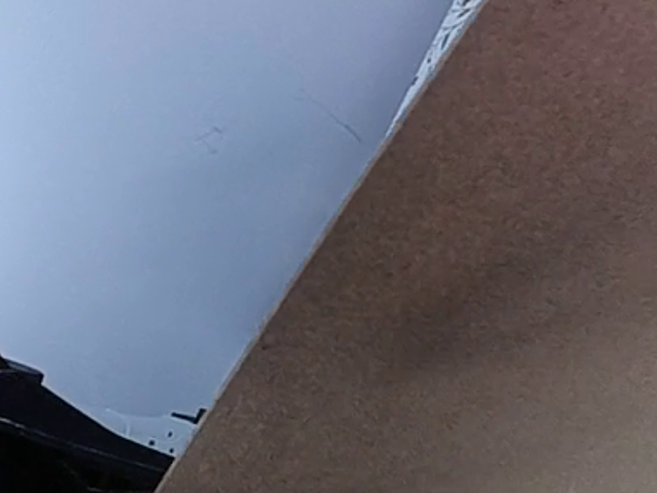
**Question:** Which is nearer to the camera, would you say: the point at [352, 97] or the point at [4, 93]?
A) the point at [352, 97] B) the point at [4, 93]
**Answer:** B) the point at [4, 93]

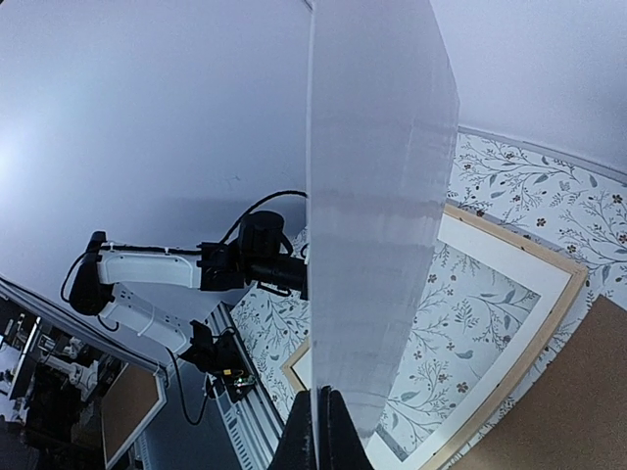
**Question:** Which is nearer to the camera, would you say: the point at [220, 370] or the point at [117, 286]?
A) the point at [220, 370] B) the point at [117, 286]
**Answer:** B) the point at [117, 286]

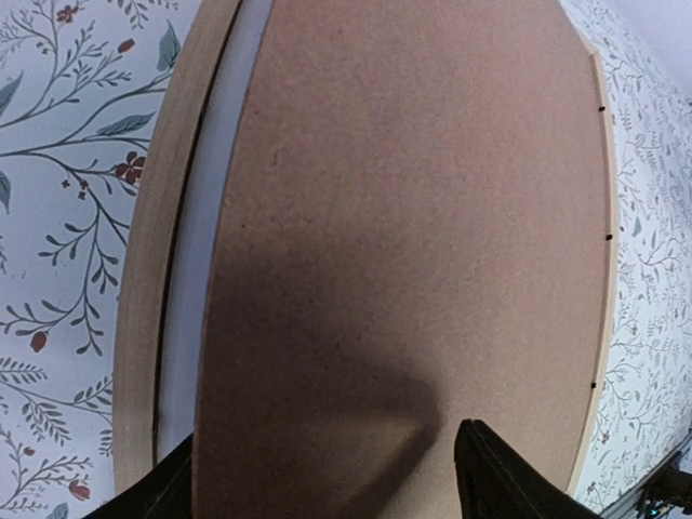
**Question:** Which is nearer to the camera, would you say: the point at [490, 256] or the point at [398, 268]?
A) the point at [398, 268] B) the point at [490, 256]
**Answer:** A) the point at [398, 268]

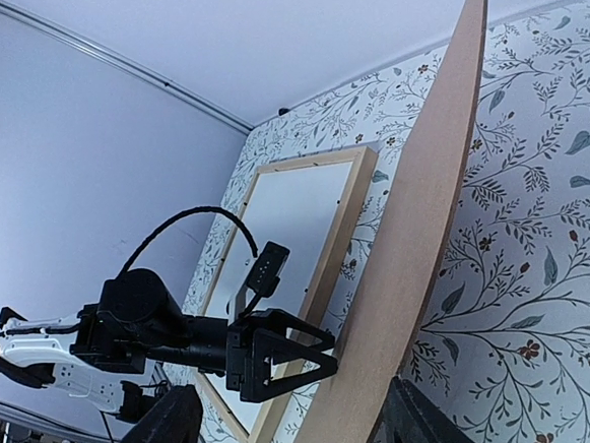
**Question:** Which is nearer to the camera, would you say: the point at [28, 86] or the point at [548, 71]?
A) the point at [28, 86] B) the point at [548, 71]
**Answer:** B) the point at [548, 71]

